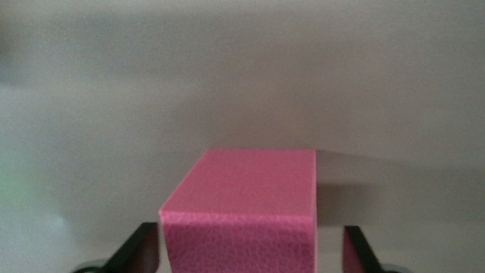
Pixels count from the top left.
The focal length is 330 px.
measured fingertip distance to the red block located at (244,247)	4cm
